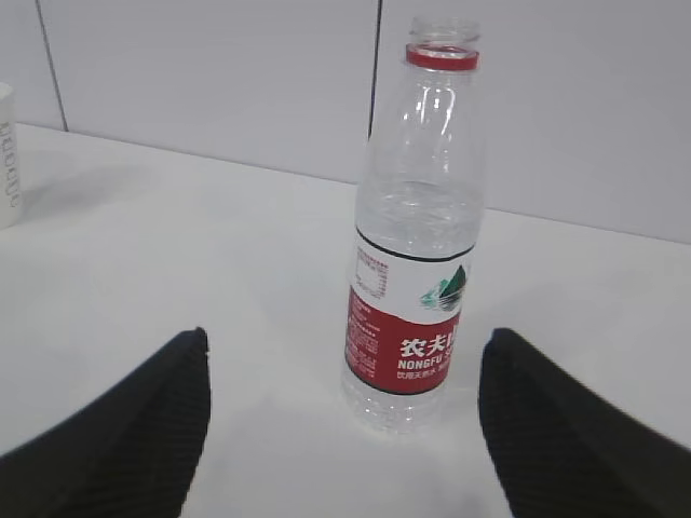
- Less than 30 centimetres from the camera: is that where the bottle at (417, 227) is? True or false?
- true
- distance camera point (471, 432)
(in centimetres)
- 31.9 centimetres
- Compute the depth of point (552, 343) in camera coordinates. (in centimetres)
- 39.6 centimetres
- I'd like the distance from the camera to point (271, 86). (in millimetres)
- 579 millimetres
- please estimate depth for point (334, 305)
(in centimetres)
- 41.5 centimetres
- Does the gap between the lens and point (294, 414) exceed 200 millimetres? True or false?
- true
